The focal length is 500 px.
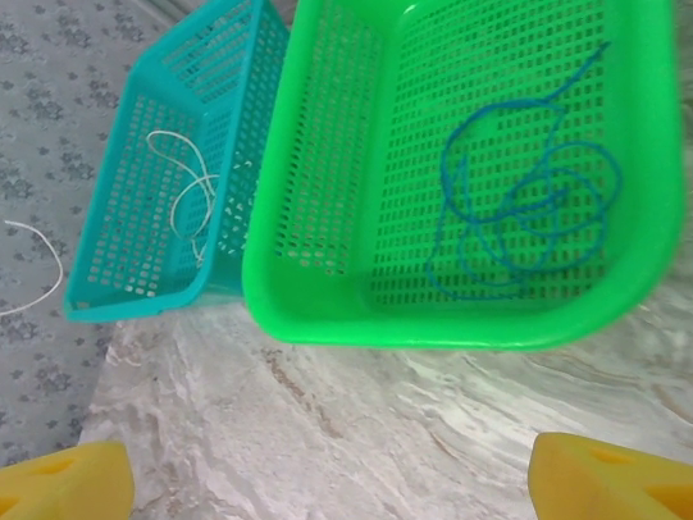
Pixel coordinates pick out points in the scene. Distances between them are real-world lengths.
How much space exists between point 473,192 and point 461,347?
0.164m

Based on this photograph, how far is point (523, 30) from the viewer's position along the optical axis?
0.393 meters

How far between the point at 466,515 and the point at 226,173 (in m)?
0.299

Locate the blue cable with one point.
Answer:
(528,208)

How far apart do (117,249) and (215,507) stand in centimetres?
31.0

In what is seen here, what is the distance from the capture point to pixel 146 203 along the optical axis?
607mm

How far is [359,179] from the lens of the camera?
1.387ft

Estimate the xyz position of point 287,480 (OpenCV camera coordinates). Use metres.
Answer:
(-0.047, 0.177, 0.393)

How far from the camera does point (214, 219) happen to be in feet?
1.278

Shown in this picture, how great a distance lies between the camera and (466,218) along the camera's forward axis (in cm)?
36.2

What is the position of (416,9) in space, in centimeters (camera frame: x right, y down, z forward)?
(6.5, -23.3, 47.3)

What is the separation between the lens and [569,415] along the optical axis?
28.6cm

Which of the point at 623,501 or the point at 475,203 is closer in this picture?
the point at 623,501

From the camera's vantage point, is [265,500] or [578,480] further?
[265,500]

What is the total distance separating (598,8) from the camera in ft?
1.169

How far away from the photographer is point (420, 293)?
0.370 metres

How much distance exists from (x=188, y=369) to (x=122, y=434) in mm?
133

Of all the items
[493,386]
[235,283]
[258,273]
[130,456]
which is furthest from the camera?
[130,456]
